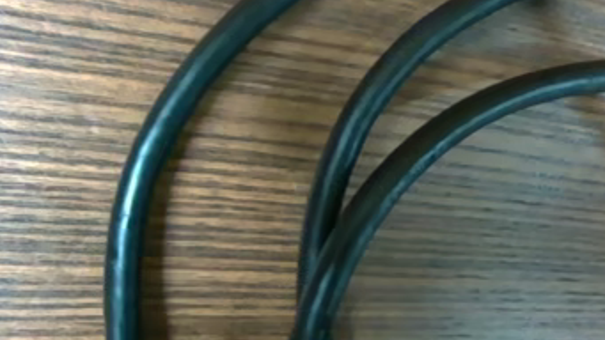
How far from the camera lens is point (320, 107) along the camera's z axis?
99mm

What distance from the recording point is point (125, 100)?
0.09 meters

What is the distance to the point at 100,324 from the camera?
0.302 ft

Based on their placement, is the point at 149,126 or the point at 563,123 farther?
the point at 563,123

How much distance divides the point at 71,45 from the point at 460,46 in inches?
2.63

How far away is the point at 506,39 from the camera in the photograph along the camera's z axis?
10.9cm

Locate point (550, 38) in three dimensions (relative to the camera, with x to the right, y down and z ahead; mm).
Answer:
(49, -26, 112)

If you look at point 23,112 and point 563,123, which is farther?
point 563,123

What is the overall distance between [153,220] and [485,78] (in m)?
0.07

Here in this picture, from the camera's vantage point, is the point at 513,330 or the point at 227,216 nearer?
the point at 227,216

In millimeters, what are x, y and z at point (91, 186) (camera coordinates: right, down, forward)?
(-33, 3, 89)

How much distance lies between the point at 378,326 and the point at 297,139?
3.9 cm

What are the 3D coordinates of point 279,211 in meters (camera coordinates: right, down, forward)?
(-0.004, 0.007, 0.099)

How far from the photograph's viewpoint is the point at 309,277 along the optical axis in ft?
0.31

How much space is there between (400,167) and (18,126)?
0.192 ft

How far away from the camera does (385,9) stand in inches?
3.98

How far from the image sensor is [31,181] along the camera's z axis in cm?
8.7

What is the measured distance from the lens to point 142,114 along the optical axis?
0.09 m

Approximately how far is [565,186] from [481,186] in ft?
0.07

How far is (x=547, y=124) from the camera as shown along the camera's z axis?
0.11m

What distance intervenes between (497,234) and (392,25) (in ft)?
0.15
